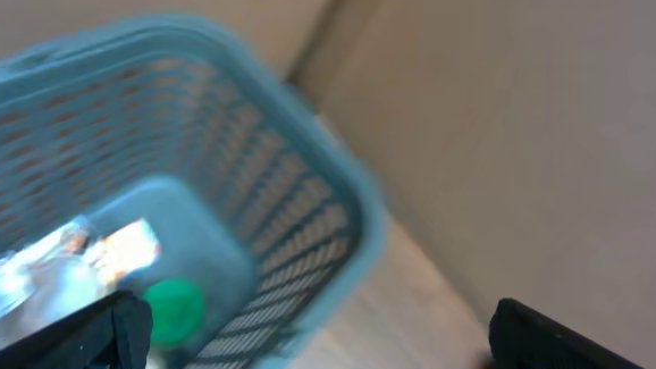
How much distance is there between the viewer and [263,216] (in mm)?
456

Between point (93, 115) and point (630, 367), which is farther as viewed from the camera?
point (93, 115)

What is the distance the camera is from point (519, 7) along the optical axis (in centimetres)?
47.7

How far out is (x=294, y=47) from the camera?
29.03 inches

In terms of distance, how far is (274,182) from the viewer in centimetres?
41.5

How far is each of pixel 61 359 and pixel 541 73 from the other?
1.838 ft

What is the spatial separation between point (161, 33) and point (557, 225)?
1.874 ft

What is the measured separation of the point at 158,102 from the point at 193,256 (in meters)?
0.210

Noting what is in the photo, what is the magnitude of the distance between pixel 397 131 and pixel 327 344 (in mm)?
383

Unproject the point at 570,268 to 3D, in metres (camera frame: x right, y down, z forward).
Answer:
(0.363, 0.126, 0.561)

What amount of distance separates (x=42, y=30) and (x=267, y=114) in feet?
0.914

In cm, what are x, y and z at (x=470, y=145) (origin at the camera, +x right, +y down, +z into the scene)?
(22.7, -6.2, 59.5)

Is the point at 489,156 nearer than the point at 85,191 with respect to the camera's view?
No

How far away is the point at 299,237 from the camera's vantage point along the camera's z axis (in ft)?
1.389

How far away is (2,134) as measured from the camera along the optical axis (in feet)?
0.932

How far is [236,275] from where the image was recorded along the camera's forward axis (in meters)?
0.506

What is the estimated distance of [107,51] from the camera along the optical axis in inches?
11.87

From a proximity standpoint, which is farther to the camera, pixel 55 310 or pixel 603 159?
pixel 603 159

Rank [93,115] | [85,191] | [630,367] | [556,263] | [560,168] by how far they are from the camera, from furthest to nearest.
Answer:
[556,263]
[560,168]
[85,191]
[93,115]
[630,367]

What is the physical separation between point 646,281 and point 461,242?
0.256 meters

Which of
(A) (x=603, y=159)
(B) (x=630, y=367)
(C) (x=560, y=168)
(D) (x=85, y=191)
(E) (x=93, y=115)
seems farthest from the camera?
(C) (x=560, y=168)

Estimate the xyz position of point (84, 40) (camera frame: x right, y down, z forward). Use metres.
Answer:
(-0.197, -0.117, 0.289)

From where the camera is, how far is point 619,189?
1.568ft
